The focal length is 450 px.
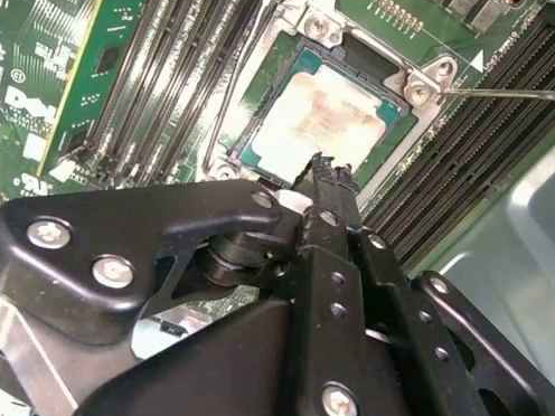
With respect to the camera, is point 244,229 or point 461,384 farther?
point 244,229

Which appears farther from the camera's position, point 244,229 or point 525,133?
point 525,133

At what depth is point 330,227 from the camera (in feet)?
0.389

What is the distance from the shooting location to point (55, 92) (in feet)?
0.579

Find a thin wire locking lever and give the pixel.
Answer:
(542, 93)

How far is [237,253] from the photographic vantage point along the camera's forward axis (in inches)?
4.25

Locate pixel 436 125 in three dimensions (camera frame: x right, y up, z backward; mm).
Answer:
(66, 34, -181)

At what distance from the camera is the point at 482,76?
0.169 meters

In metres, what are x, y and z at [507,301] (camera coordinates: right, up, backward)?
(0.093, -0.038, -0.175)

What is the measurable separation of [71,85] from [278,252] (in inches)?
3.37

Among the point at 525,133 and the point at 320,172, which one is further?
the point at 525,133

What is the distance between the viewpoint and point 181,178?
0.644 ft

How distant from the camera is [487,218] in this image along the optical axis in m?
0.204

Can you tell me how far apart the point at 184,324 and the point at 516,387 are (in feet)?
0.607

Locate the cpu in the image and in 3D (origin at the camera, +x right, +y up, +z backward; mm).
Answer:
[323, 115], at (18, 35, -171)

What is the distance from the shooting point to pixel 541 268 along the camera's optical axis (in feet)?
0.551

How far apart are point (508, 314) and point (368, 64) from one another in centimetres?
11.2

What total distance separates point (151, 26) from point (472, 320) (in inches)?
5.55

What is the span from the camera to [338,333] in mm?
76
